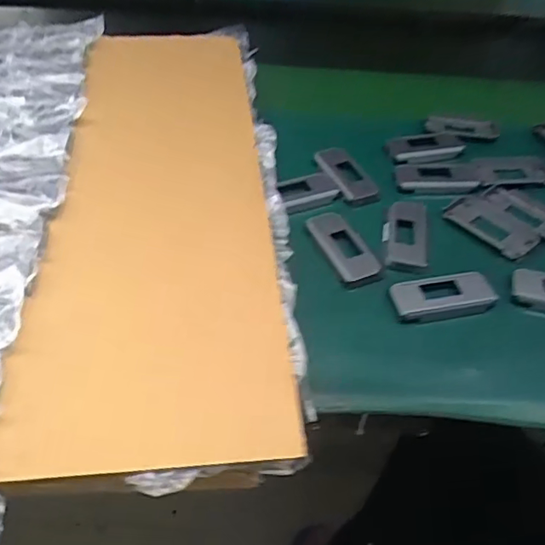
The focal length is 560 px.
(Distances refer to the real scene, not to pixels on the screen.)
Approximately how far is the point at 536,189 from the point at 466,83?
25.2 cm

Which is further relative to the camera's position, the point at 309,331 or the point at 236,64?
the point at 236,64

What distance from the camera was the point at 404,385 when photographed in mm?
365

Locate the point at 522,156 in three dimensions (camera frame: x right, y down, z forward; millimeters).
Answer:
(238, -111, 534)

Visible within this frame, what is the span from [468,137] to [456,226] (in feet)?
0.439

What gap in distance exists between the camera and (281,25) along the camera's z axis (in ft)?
2.500

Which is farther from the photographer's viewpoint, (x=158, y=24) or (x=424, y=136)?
(x=158, y=24)

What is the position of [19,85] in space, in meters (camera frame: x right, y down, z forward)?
(-0.238, -0.175, 0.526)

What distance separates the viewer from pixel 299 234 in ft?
1.524

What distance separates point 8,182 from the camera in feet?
1.400

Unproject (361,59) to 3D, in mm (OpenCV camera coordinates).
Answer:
(123, -295, 777)

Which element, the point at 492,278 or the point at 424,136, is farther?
the point at 424,136

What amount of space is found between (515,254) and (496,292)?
53 mm

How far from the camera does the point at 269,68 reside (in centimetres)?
65.6

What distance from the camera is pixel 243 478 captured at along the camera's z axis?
0.307 m

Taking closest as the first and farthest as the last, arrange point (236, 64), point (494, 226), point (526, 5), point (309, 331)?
1. point (309, 331)
2. point (494, 226)
3. point (236, 64)
4. point (526, 5)

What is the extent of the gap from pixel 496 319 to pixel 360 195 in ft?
0.505

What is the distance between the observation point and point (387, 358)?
38.0cm

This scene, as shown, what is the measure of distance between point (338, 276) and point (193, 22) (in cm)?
56.0

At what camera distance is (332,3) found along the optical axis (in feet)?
2.623

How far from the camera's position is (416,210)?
18.71 inches

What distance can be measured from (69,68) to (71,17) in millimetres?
318

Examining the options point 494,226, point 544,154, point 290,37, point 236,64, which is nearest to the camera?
point 494,226
